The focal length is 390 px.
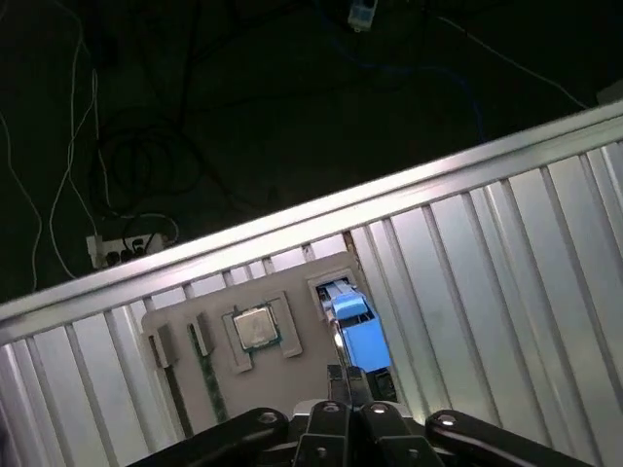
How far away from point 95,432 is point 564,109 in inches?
57.84

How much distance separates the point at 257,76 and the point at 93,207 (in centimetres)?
65.7

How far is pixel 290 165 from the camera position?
1.20 meters

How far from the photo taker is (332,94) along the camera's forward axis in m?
1.21

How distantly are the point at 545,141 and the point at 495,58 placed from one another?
1049 mm

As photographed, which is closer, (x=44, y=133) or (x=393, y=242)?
(x=393, y=242)

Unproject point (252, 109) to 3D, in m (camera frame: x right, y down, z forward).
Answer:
(-0.185, -0.405, 1.202)

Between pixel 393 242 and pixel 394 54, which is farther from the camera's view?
pixel 394 54

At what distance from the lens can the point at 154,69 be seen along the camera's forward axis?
47.25 inches

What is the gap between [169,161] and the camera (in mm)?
1199

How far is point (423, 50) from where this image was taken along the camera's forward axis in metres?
1.22

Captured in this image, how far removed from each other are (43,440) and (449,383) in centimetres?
39.0

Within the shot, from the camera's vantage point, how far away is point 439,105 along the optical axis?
3.995 feet

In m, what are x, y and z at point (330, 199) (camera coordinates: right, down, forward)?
(0.018, -0.037, 0.366)

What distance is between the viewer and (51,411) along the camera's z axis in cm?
36.3

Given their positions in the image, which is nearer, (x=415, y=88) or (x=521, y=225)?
(x=521, y=225)

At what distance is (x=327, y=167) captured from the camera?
47.42 inches

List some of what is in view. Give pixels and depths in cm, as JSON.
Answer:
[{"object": "disk", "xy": [360, 335], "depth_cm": 20.4}]
